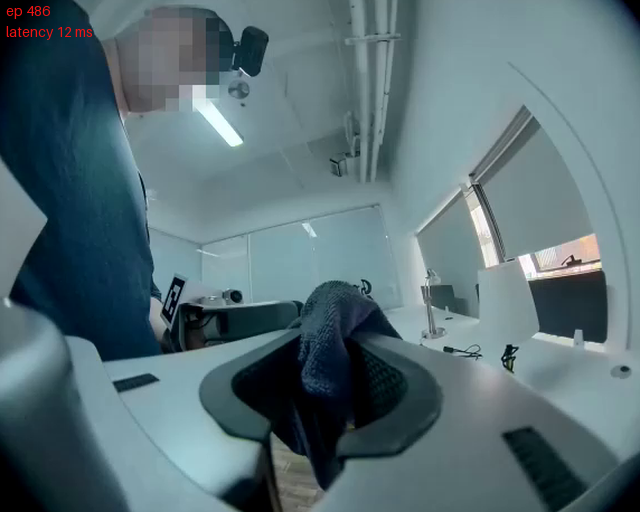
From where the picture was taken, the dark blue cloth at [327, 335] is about 8 centimeters away.
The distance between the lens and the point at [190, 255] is 301 centimeters.
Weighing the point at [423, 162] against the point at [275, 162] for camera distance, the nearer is the point at [423, 162].
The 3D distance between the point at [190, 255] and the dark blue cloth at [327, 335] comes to 395 centimeters.
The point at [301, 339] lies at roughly 9 centimeters from the camera.
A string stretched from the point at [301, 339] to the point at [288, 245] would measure 279 centimeters.
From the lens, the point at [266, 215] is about 296 centimeters away.
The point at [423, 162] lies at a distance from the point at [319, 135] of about 198 centimeters.
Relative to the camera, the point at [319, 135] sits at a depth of 256 centimeters.
